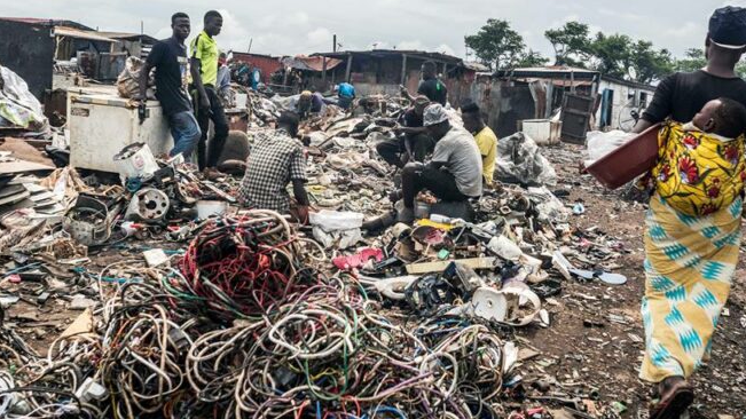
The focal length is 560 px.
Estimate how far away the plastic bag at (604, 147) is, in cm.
269.3
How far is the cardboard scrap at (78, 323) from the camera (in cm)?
315.6
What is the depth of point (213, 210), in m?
5.344
